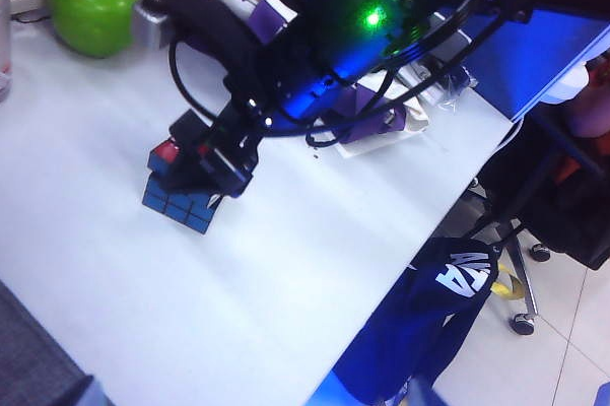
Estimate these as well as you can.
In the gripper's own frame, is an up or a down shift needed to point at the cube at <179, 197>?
Down.
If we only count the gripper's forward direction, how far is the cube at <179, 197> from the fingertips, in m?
~0.254 meters.
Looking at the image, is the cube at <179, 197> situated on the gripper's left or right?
Left.
